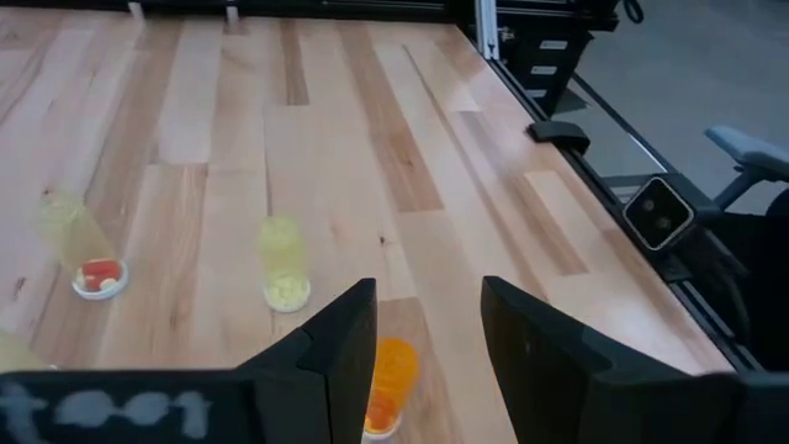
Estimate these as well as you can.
<question>Whether the small orange translucent pill bottle seen at (396, 371) is to the gripper's right. Yes or no?</question>
<answer>No</answer>
<question>What's the sideways correction so the jaws line up with the pale yellow pill bottle seen at (280, 239), in cm? Digits only. Count right as positive.</question>
<answer>-6.8</answer>
<question>how far is the small orange translucent pill bottle seen at (396, 371) in front of gripper along the direction its pointing
[cm] Digits only.</question>
<answer>3.2</answer>
<question>Along the approach vector, what's the offset from the TCP to the pale yellow pill bottle seen at (280, 239), in cm? Digits only.</question>
<answer>8.7</answer>
